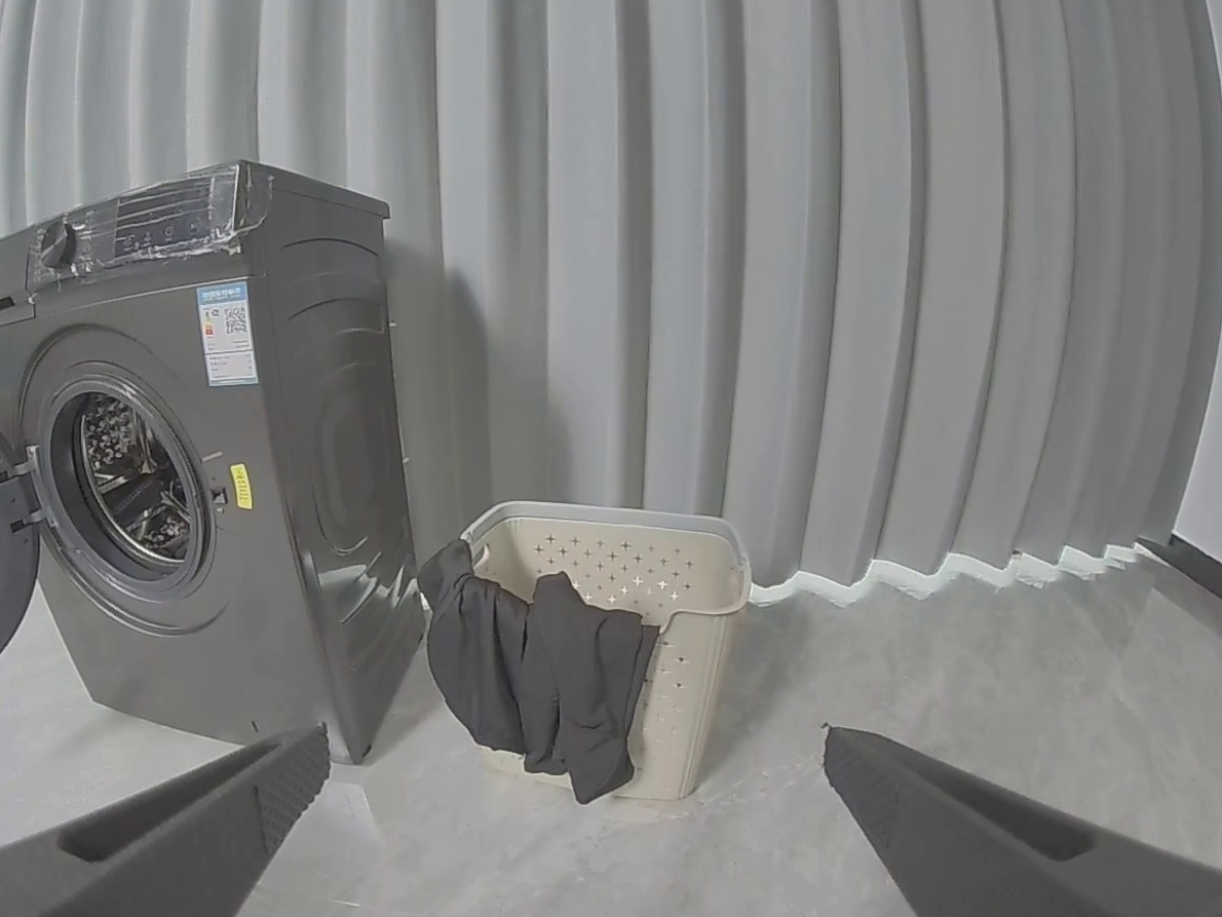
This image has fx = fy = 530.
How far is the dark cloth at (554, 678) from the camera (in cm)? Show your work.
Actual size ≈ 27.0 cm
Endpoints: (432, 611), (632, 721)
Size in the image = sqrt((632 - 432)^2 + (721 - 611)^2) = 228 px
Depth = focal length * actual size / size in the image = 530 * 27.0 / 228 = 62.8 cm
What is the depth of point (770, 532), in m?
1.147
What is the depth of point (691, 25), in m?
0.813
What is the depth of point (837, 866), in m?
0.554
